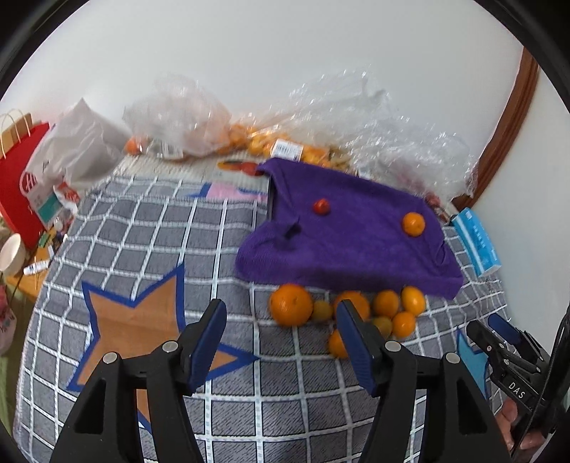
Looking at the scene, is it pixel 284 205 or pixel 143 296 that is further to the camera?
pixel 284 205

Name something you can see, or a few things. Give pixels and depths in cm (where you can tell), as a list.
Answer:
- orange star [132,331]: 15.9 cm
- paper bag [14,178]

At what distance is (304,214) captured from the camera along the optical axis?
1.008ft

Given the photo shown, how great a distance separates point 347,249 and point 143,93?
0.52 metres

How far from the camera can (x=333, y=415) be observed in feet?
0.50

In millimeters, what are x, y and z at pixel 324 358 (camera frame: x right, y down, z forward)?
(41, 109, 192)

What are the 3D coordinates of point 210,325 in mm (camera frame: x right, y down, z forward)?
(-31, 34, 87)

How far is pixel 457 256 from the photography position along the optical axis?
0.35m

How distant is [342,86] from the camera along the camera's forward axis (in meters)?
0.30

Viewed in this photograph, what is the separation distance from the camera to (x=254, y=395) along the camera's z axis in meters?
0.15

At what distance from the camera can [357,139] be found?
38.0 centimetres

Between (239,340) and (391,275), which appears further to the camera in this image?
(391,275)

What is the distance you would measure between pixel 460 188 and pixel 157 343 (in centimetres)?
71.6

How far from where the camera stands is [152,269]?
0.21 m

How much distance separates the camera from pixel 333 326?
0.718 feet

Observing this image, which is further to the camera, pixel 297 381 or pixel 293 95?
pixel 293 95

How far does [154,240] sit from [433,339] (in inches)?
15.04

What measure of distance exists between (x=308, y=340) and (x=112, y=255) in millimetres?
239
